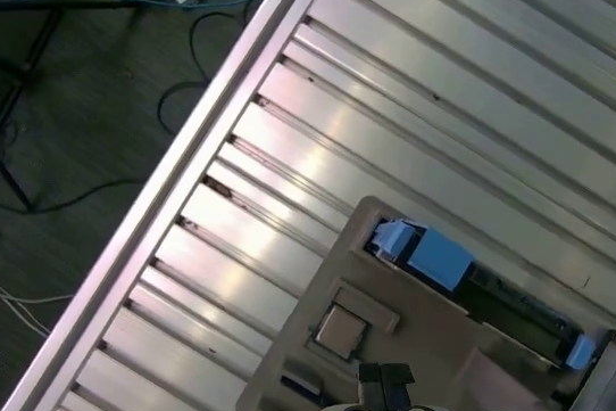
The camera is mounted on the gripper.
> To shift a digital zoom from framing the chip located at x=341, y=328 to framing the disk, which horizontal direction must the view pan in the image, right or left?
Right
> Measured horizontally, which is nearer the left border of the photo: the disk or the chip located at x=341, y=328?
The chip
